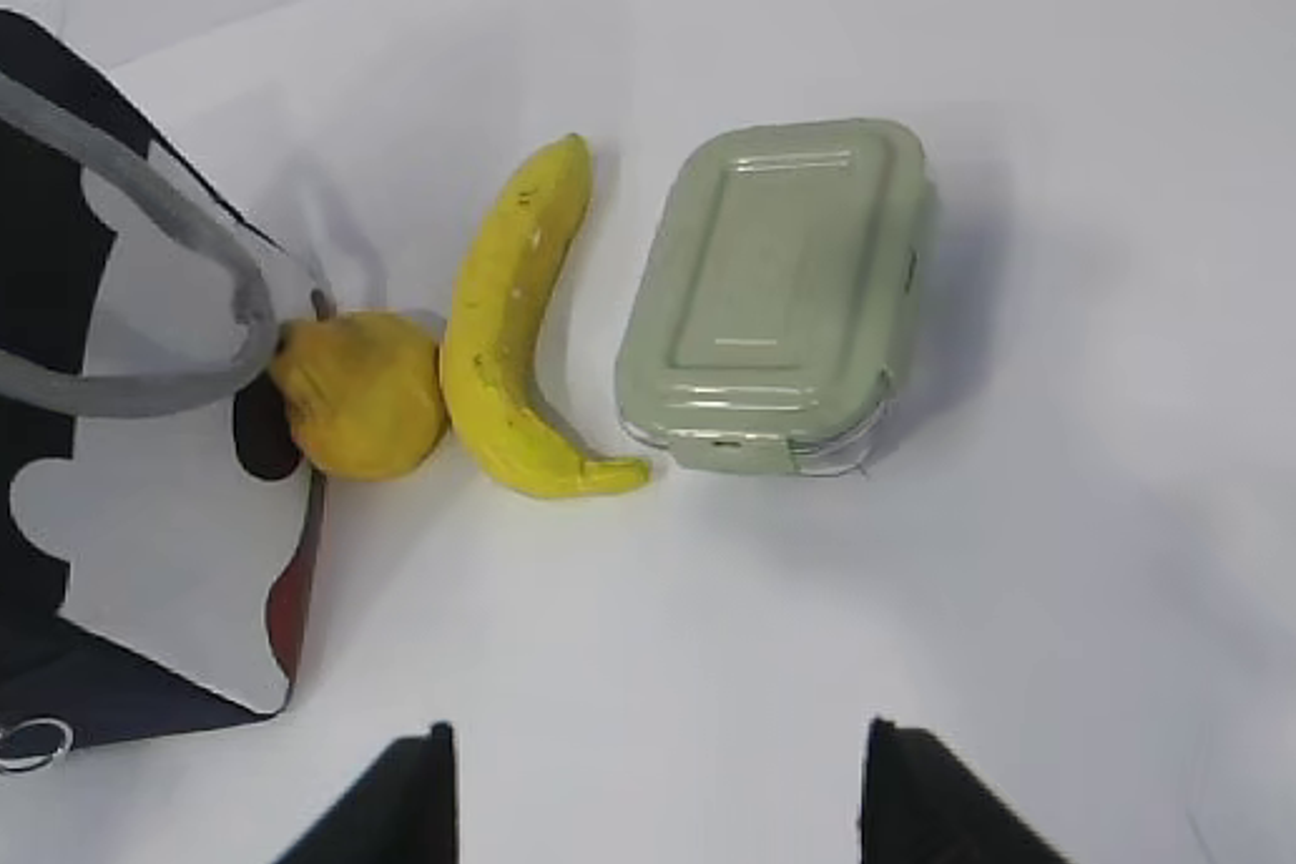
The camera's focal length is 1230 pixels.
What does the pale green lunch box at column 767, row 350 measure across? I need it in centimetres. Number only. -> 10.2
depth from camera for the pale green lunch box at column 767, row 350
I need it in centimetres. Number only. -> 43.2
The banana at column 521, row 244 and the pale green lunch box at column 767, row 350: distance? I need it in centimetres. Number only. -> 15.6
